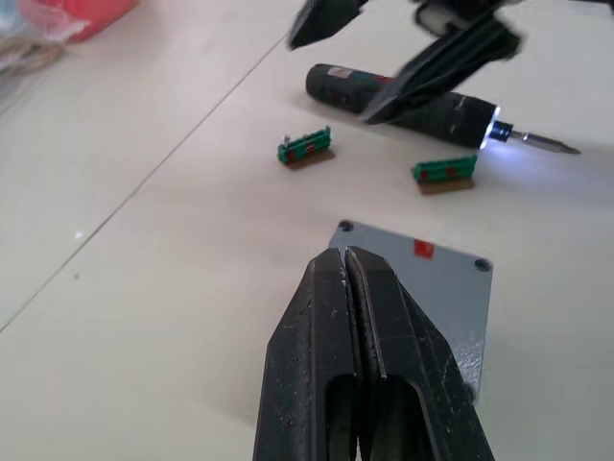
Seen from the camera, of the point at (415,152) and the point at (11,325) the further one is the point at (415,152).
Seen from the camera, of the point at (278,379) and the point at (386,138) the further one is the point at (386,138).
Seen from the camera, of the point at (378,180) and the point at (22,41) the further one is the point at (22,41).
